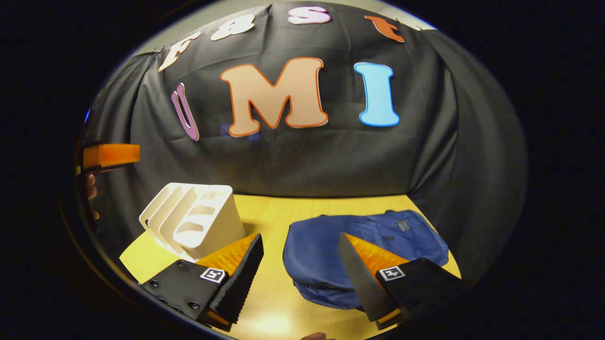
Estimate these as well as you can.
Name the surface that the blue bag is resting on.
The yellow tabletop.
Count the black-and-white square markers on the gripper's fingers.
Two markers.
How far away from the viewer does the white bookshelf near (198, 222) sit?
29 centimeters.
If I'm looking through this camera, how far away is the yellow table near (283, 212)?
56 centimeters.
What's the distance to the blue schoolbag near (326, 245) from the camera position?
31 centimeters.
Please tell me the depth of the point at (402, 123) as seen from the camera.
45 centimeters.
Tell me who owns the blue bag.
The photo can't show who owns the blue bag.
